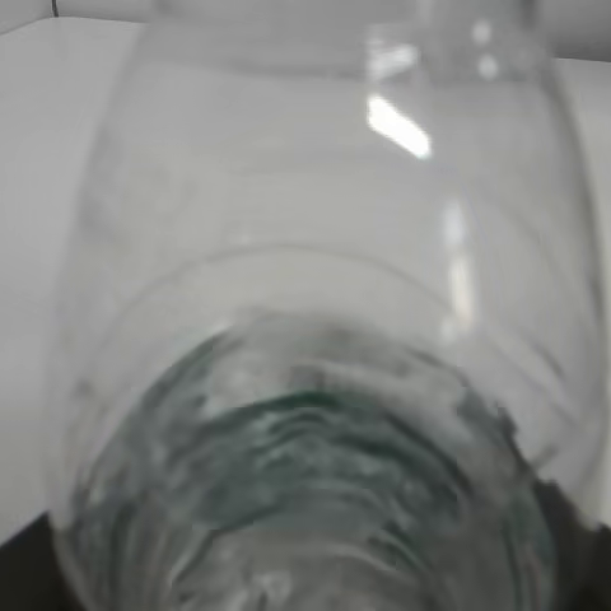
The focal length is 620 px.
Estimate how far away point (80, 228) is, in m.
0.298
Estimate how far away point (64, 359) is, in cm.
22.9
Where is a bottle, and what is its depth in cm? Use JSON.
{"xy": [329, 295], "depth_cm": 25.6}
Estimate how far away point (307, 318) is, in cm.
24.4
